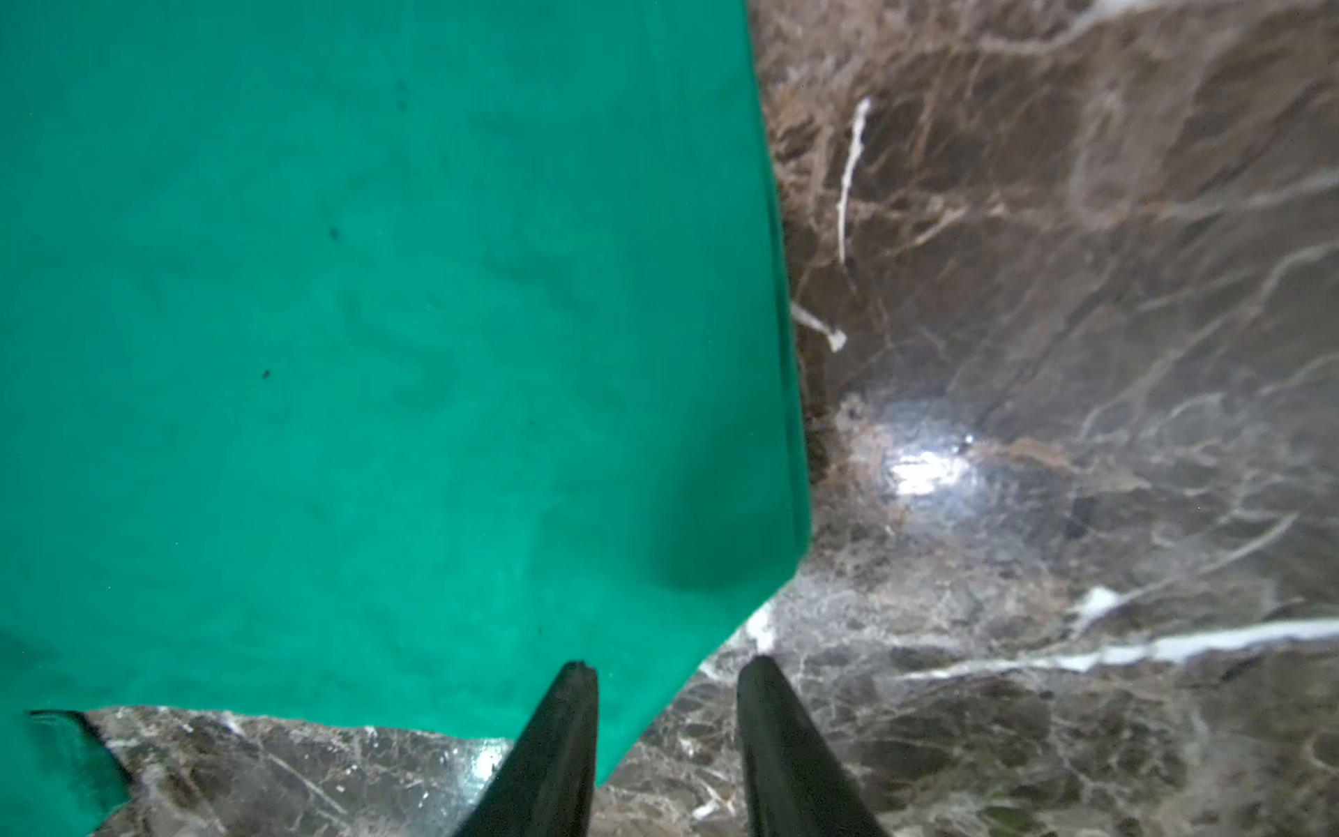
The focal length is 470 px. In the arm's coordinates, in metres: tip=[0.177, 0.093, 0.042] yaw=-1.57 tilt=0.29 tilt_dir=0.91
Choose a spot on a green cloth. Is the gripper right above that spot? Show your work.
Green cloth: pixel (402, 440)
Going straight down, the gripper lands at: (698, 581)
Error right in the picture: about -0.085 m
Error up in the picture: about 0.031 m
Picture right, in the arm's axes = (cos(yaw), sin(yaw)) = (cos(-1.57), sin(-1.57)) = (0.001, -1.000)
Picture up, in the arm's axes = (-sin(yaw), cos(yaw)) = (1.000, 0.001)
Move = error right * picture right + error up * picture up = -0.085 * (0.001, -1.000) + 0.031 * (1.000, 0.001) = (0.031, 0.085) m
Target = tip + move = (0.177, 0.093) + (0.031, 0.085) = (0.208, 0.178) m
Length of the move = sqrt(0.031^2 + 0.085^2) = 0.090 m
Lined up (within 0.02 m)? 0.090 >= 0.02, so no
